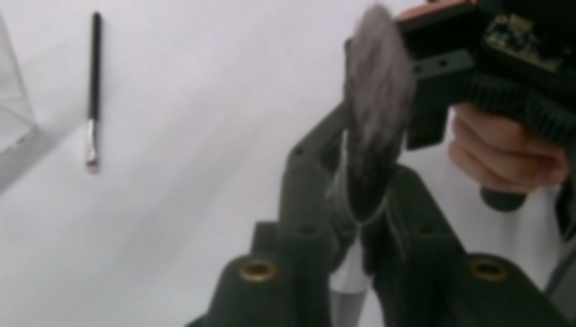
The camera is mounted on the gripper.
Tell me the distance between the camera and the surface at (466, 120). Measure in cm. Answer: It's 20.0 cm away.
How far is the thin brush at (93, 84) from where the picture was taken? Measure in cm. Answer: The depth is 29.6 cm.
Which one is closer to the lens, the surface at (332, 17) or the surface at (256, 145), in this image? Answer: The closer one is the surface at (256, 145).
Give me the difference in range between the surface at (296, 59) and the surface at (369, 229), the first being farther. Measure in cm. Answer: The surface at (296, 59) sits 27.3 cm further back.
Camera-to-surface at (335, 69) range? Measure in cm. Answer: Somewhere near 35.9 cm.
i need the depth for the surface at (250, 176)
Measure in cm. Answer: 27.7 cm.
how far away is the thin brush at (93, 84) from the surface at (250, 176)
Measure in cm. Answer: It comes to 11.9 cm.
